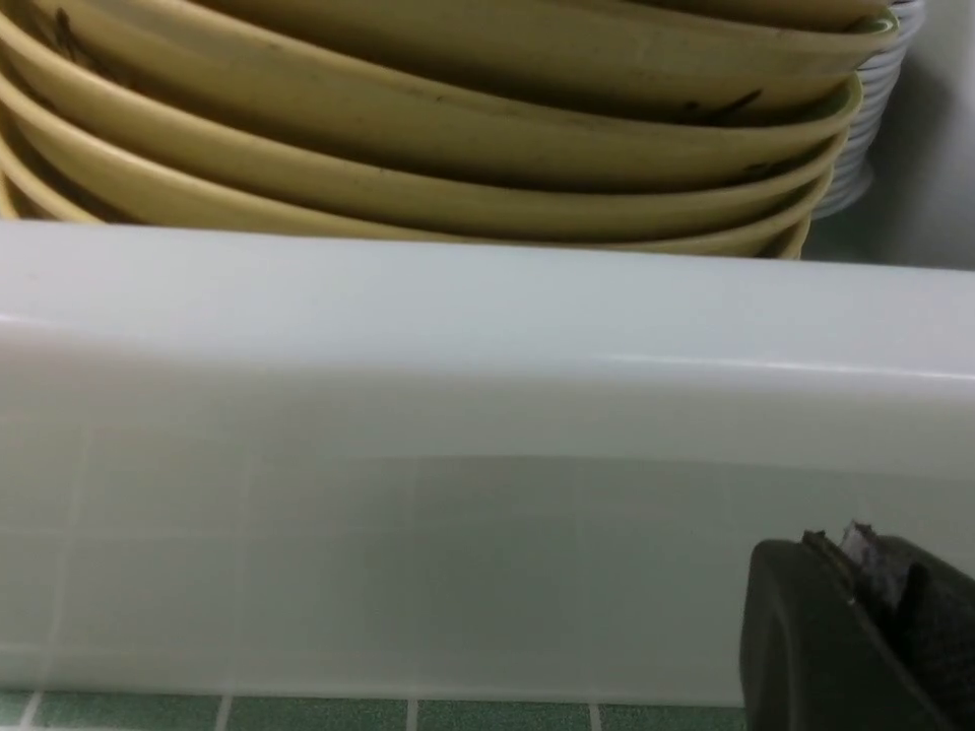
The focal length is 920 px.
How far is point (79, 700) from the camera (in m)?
0.217
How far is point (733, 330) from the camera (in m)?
0.122
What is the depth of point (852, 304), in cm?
12.8
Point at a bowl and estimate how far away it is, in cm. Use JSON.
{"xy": [296, 92], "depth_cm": 13.9}
